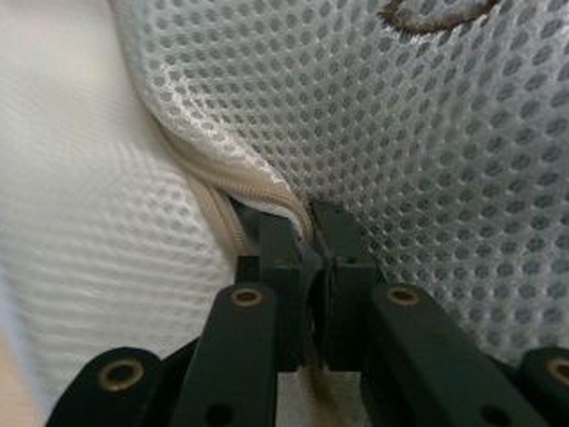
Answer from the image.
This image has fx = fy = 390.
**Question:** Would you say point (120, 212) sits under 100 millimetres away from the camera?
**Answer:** No.

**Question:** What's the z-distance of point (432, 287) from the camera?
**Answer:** 89 millimetres.

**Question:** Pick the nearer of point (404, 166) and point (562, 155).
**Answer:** Point (562, 155).

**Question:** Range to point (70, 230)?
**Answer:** 127 millimetres.

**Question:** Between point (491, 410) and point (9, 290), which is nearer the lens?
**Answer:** Point (491, 410).

